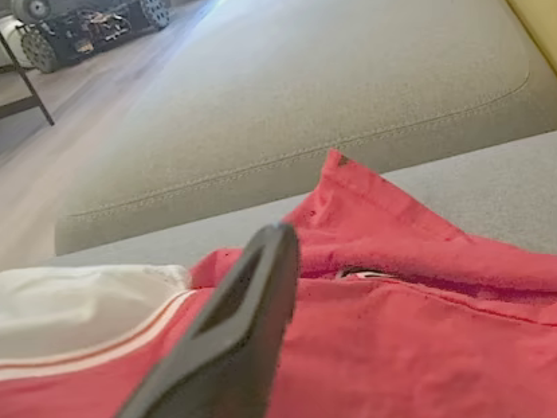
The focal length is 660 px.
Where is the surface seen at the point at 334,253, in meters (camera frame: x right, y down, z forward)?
(0.026, 0.020, 0.306)

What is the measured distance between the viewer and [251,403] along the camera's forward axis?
8.9 centimetres

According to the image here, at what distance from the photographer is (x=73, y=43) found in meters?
3.353

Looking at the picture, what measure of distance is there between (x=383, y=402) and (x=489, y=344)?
43 mm

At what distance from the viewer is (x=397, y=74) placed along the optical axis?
26.43 inches

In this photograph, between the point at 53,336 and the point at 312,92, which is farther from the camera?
the point at 312,92

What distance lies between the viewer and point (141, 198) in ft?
2.315

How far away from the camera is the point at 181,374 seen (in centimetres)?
8.4

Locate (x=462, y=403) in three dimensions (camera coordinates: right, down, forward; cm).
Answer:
(6.3, 6.8, 22.4)

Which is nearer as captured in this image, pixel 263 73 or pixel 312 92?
pixel 312 92

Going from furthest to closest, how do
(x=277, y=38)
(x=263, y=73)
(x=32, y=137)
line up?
1. (x=32, y=137)
2. (x=277, y=38)
3. (x=263, y=73)

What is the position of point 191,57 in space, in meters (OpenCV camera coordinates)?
(-0.128, -0.231, 1.048)

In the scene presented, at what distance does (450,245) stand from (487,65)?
42.7cm

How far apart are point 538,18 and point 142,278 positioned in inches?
21.99

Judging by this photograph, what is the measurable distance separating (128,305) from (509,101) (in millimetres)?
445

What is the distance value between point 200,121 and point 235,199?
0.407ft

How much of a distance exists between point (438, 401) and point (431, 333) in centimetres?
2.6

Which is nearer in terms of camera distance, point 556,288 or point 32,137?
point 556,288

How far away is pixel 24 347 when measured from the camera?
0.298m

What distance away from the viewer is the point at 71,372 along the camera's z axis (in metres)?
0.284

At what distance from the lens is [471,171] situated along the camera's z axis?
0.412 m

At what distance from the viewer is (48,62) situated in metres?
3.381

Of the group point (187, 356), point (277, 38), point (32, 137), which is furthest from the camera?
point (32, 137)
